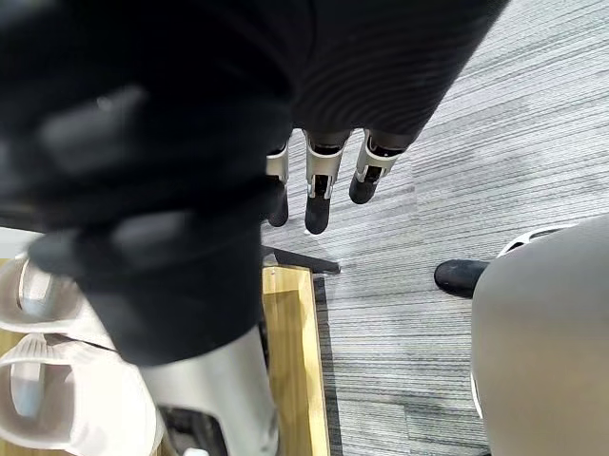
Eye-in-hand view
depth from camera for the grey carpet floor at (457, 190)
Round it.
53 cm
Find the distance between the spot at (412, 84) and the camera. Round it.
7 cm
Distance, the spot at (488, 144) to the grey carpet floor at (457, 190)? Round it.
10 cm
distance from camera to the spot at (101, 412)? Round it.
23 cm
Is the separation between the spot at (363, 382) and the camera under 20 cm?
No
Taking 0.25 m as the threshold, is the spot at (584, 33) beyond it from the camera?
Yes
